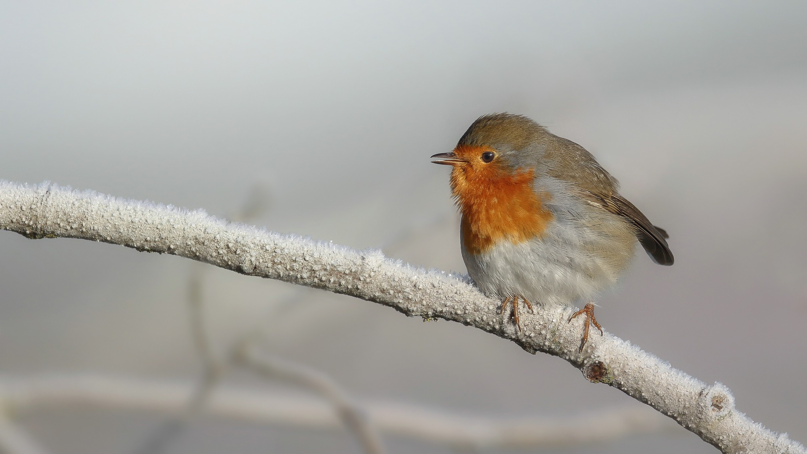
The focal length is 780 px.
<question>Going by depth from the camera, is pixel (506,180) the nearer one relative to pixel (512,323)?</question>
<answer>no</answer>
<question>How much distance separates the camera from the small bird seen at (541,218)?</question>
<answer>roughly 13.9in</answer>
<question>Range to pixel (534,150)?</question>
<answer>roughly 14.9in</answer>
<question>Could you check if pixel (605,265) is closer to the camera than 18in?</question>
<answer>yes</answer>
